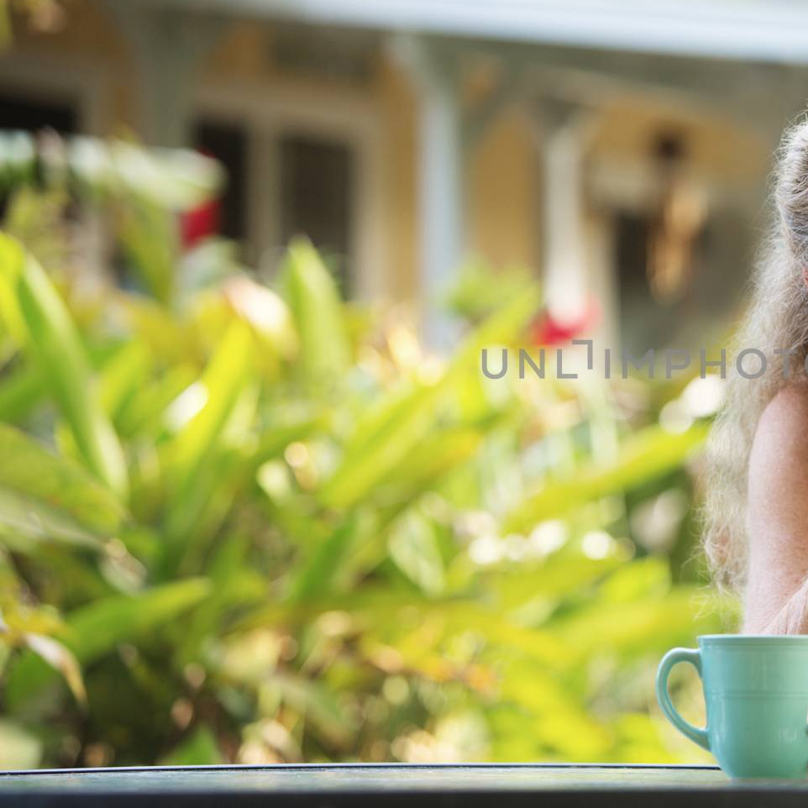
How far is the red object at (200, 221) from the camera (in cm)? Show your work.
Opposite edges: (217, 199), (185, 247)
Real size: about 13.9 cm
Size in the image = sqrt((217 - 185)^2 + (247 - 199)^2) = 58 px
Focal length: about 4010 px
Distance from the camera = focal length * real size / size in the image = 4010 * 13.9 / 58 = 961.0 cm
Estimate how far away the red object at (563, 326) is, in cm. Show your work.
Opposite edges: (532, 329), (592, 324)
Real size: about 10.8 cm
Size in the image = sqrt((592 - 532)^2 + (329 - 324)^2) = 60 px
Distance from the camera = focal length * real size / size in the image = 4010 * 10.8 / 60 = 721.8 cm
